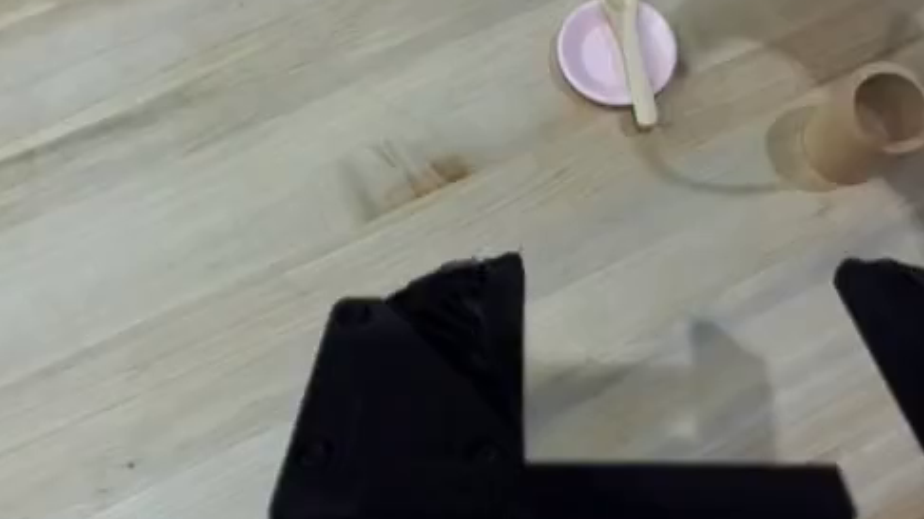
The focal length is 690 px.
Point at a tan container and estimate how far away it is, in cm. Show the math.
Location: (898, 132)
Edge pixels: (838, 81), (887, 161)
Apparent size = sqrt((887 - 838)^2 + (161 - 81)^2) = 94 px
Real size ≈ 5.5 cm
Distance from the camera = focal length * real size / apparent size = 690 * 5.5 / 94 = 40.4 cm
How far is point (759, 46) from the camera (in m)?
0.476
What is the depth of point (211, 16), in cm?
47.1
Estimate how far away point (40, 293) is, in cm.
42.2
